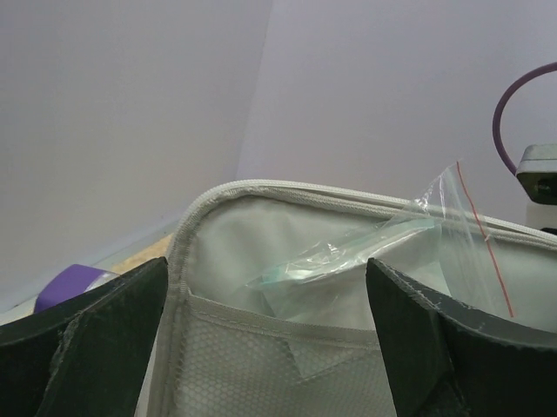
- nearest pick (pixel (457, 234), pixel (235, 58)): pixel (457, 234)
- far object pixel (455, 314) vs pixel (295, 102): pixel (295, 102)
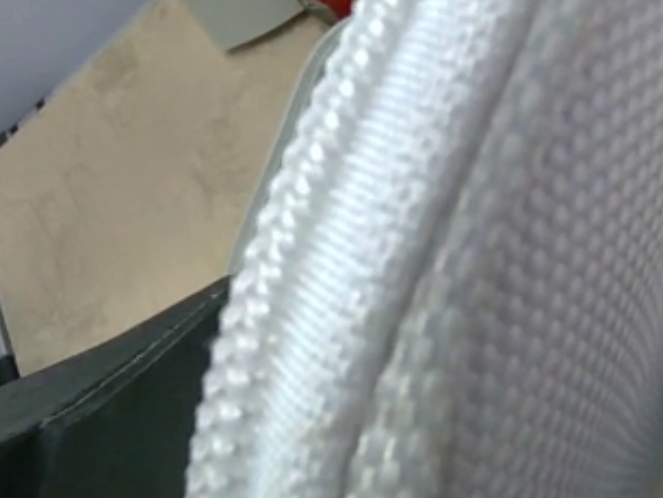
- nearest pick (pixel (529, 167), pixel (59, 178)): pixel (529, 167)
